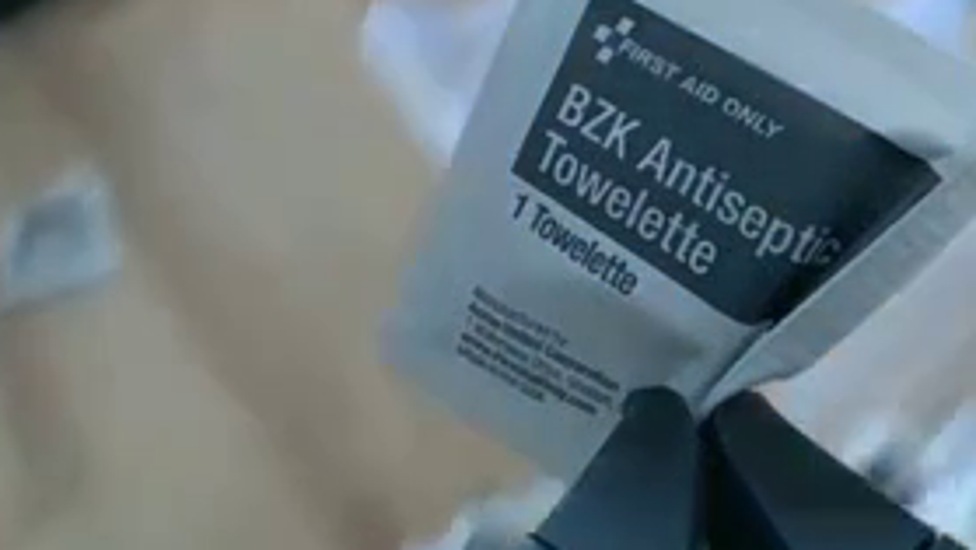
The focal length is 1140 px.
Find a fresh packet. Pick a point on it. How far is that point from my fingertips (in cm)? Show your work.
Where the fingertips would meet: at (723, 456), depth ~ 10.9 cm
Fresh packet: at (732, 148), depth ~ 10.5 cm
Ahead = object depth - fingertip depth = 10.5 - 10.9 = -0.4 cm
Right of the fingertips ~ 0.1 cm
Down from the fingertips ~ -2.9 cm
Straight-line distance = sqrt(ahead**2 + right**2 + down**2) = sqrt((-0.4)**2 + 0.1**2 + (-2.9)**2) = 2.9 cm
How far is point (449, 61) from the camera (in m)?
0.495
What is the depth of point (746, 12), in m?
0.104
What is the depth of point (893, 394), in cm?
36.6
